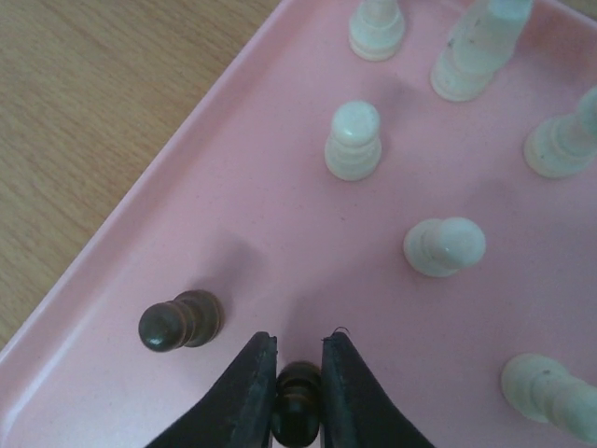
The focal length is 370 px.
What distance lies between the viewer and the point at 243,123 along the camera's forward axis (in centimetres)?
11.5

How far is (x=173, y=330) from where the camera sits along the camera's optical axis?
8.4 centimetres

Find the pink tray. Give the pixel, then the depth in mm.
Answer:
(271, 215), 110 mm

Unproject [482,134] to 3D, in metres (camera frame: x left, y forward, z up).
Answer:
(-0.054, 0.107, 0.026)

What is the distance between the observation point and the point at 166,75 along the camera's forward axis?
0.124 metres

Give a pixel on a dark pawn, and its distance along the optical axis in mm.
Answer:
(298, 404), 82 mm

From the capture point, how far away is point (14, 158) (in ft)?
0.411

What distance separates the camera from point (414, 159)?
10.8 centimetres

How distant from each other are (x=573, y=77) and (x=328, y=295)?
9.5 centimetres

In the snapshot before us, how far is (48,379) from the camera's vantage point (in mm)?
110

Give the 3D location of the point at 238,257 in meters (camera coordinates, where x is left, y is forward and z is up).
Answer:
(0.018, 0.110, -0.010)

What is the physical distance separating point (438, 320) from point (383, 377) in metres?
0.022

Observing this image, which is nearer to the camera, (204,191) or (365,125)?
(365,125)

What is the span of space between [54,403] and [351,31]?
0.144 m

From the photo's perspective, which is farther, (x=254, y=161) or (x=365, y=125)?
(x=254, y=161)

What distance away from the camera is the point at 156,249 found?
0.113m

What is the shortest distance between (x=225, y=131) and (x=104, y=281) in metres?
0.059

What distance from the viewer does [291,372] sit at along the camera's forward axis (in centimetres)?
9.4
